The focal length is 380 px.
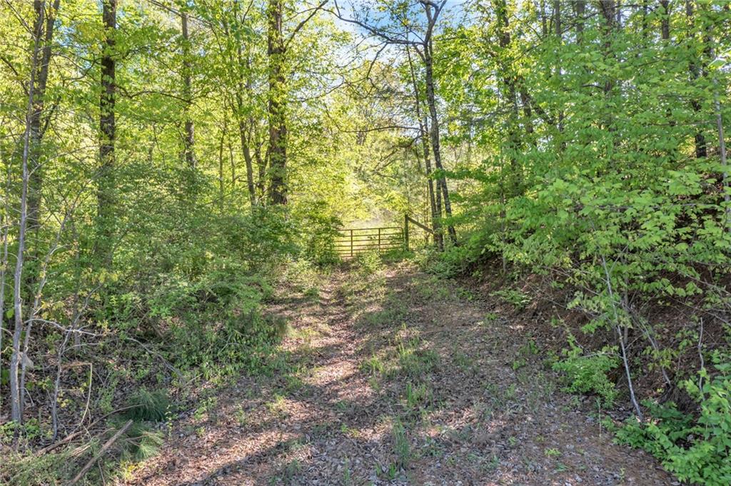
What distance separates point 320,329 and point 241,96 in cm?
640

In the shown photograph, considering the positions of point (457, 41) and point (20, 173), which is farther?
point (457, 41)

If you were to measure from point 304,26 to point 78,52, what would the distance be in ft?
24.3

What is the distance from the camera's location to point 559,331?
6.40m

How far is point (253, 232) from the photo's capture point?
8070mm

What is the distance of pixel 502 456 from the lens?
395 cm

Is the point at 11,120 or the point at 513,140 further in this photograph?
the point at 513,140

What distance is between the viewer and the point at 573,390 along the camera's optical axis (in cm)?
496

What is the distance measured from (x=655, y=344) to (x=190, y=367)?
6.37m

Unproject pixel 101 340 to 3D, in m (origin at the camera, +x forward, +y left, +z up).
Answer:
(5.71, 3.94, -1.46)

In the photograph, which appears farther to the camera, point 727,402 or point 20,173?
point 20,173

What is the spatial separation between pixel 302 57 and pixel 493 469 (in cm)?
1154

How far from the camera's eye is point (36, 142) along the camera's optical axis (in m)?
4.53

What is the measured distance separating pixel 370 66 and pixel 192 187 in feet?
26.1

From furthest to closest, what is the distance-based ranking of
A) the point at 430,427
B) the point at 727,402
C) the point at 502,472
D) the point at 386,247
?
the point at 386,247
the point at 430,427
the point at 502,472
the point at 727,402

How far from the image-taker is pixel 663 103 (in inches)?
179

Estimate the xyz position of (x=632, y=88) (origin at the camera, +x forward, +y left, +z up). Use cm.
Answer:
(480, -335, 194)

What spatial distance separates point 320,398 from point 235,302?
2.57 m

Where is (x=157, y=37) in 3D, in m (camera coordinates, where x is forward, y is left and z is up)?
(7.35, 4.00, 3.95)

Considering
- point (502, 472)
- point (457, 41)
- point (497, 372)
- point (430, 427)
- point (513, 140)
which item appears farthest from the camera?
point (457, 41)

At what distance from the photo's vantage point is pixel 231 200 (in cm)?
722

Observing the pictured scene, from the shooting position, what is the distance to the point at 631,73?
4.78m

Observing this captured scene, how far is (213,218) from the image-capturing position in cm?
650
